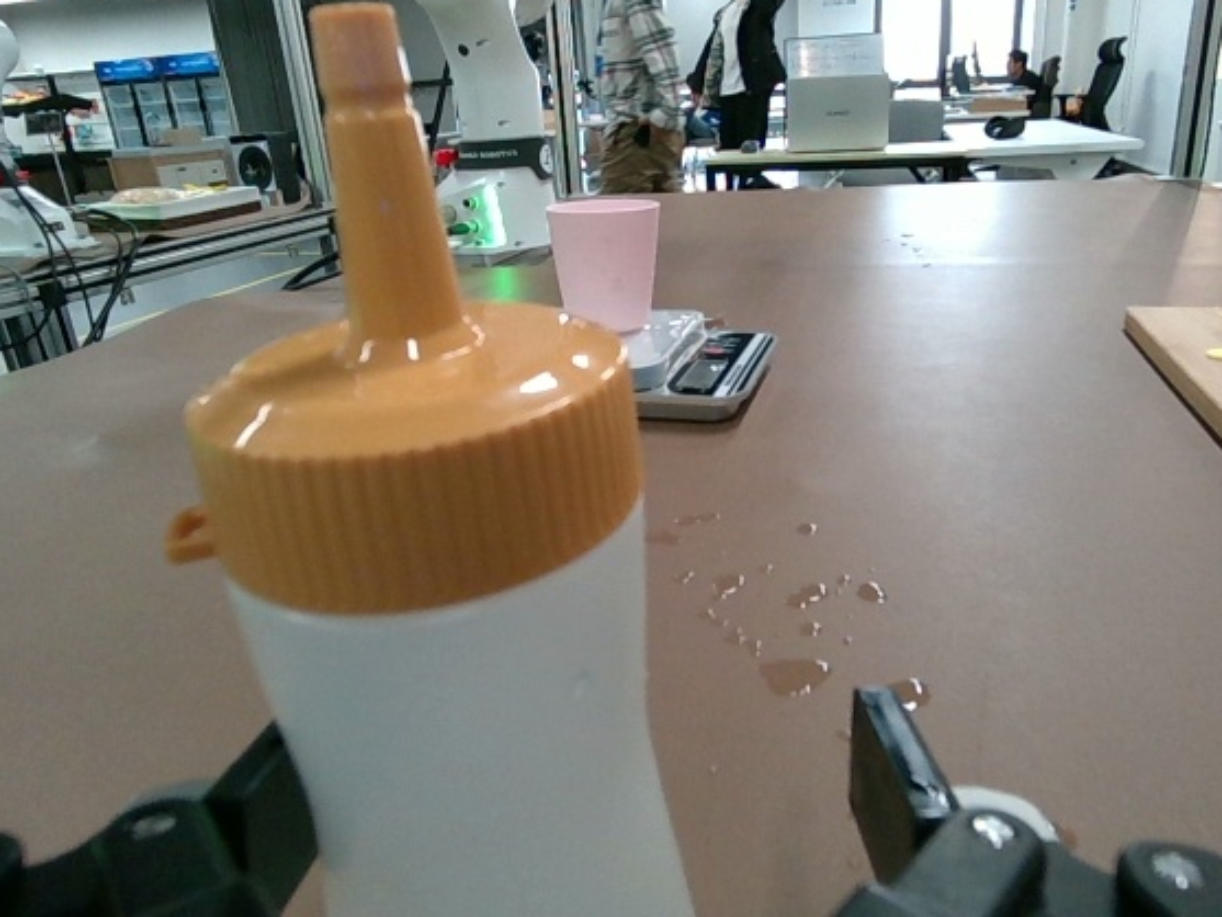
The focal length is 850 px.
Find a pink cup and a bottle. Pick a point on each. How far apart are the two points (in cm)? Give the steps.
Pink cup: at (604, 238), depth ≈ 54.4 cm
Bottle: at (420, 516), depth ≈ 9.0 cm
Offset in the image plane ≈ 11.4 cm
Depth offset = 54.4 − 9.0 = 45.4 cm
Straight-line distance = √(offset in the image plane² + depth offset²) = √(11.4² + 45.4²) = 46.8 cm
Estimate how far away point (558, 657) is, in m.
0.103
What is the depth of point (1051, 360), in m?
0.598
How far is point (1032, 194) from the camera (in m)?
1.461
